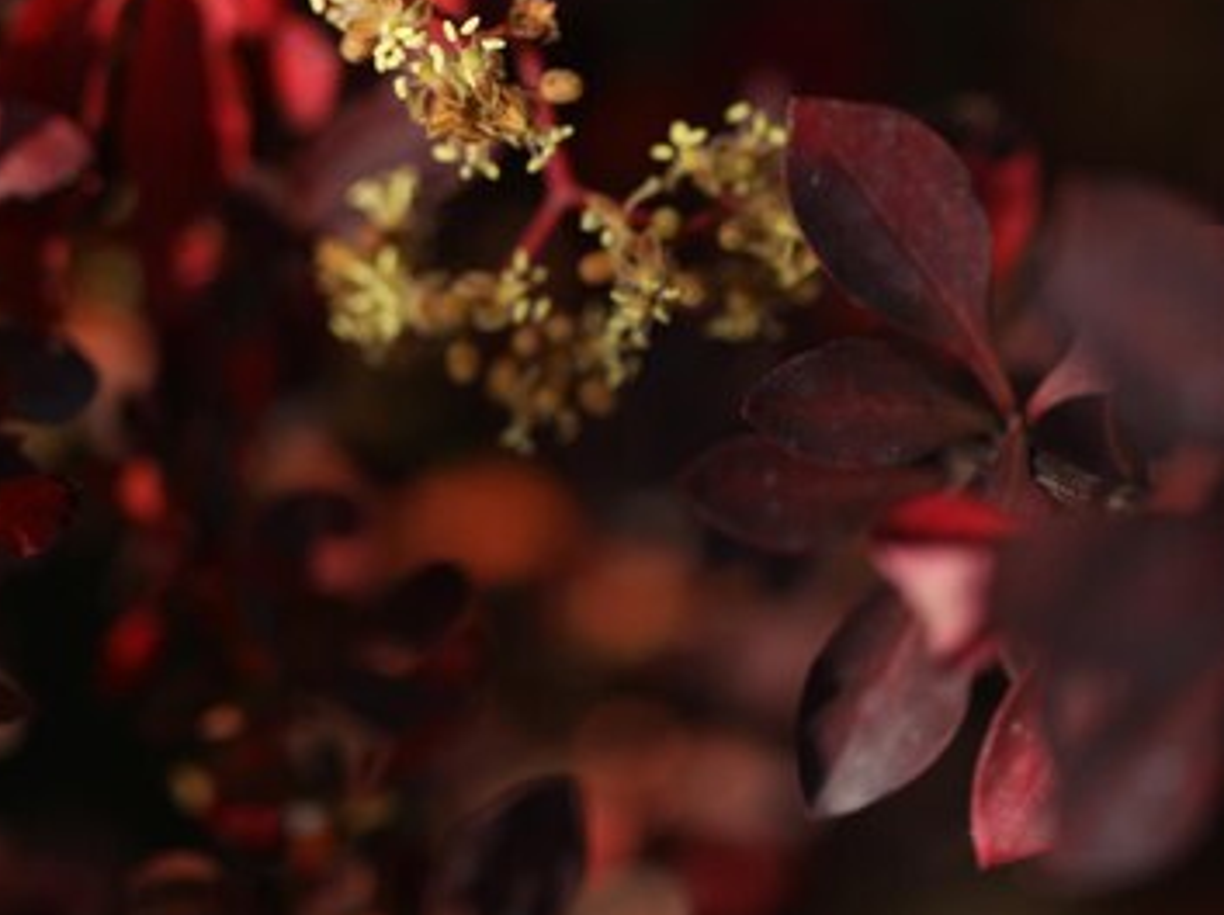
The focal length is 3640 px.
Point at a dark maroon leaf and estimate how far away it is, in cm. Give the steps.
Pixel: (896, 227)
Endpoints: (813, 102), (1007, 403)
Apparent size = sqrt((1007 - 813)^2 + (403 - 102)^2) = 358 px
Actual size: about 3.3 cm
Depth = focal length * actual size / apparent size = 3640 * 3.3 / 358 = 33.6 cm
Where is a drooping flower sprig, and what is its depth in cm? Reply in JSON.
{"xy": [591, 258], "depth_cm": 34.7}
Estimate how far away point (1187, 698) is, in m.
0.280
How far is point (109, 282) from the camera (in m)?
0.430
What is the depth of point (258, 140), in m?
0.391
